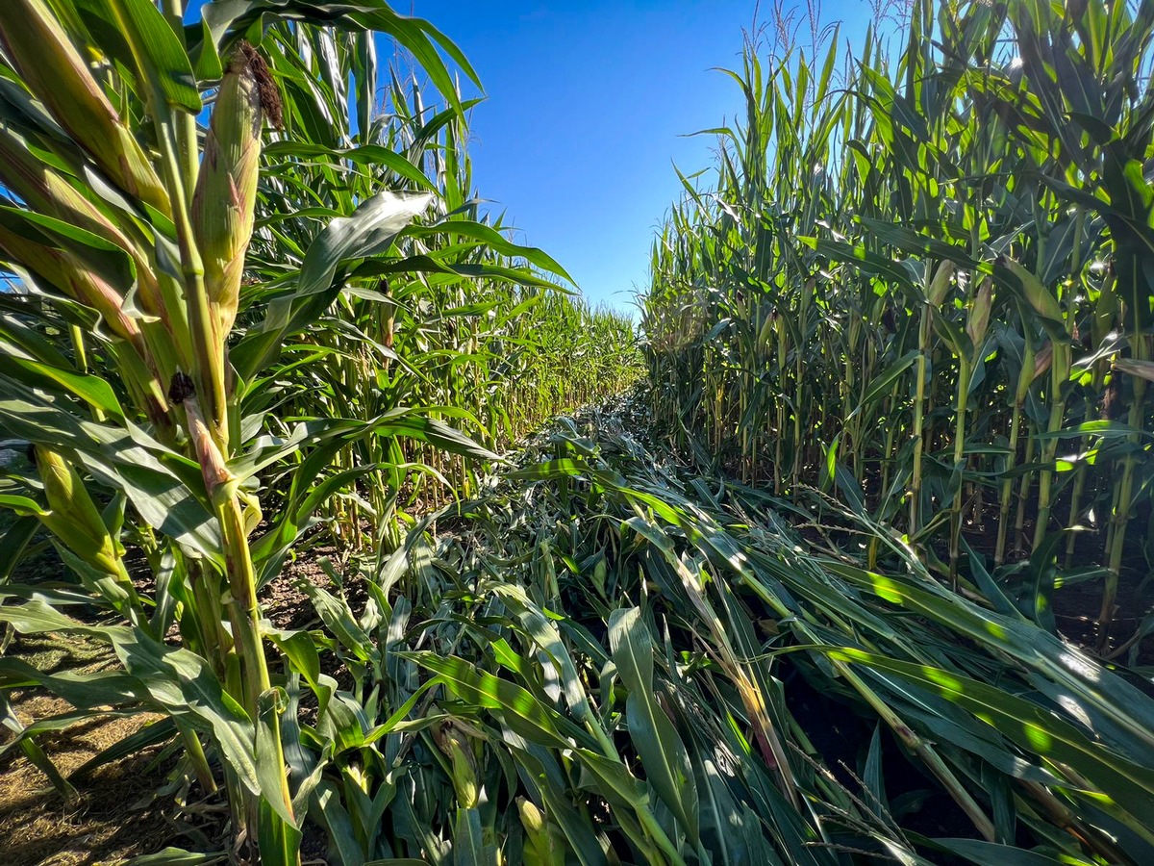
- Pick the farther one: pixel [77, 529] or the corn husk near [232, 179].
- pixel [77, 529]
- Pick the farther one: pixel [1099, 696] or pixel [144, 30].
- pixel [1099, 696]
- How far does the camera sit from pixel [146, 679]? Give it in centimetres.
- ~49.4 centimetres
